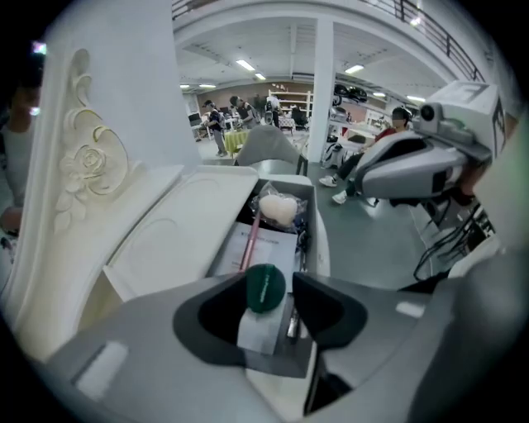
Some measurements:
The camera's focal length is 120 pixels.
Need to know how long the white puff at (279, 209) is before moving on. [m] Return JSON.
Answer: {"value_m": 0.053}
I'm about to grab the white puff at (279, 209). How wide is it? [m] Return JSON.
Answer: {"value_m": 0.034}
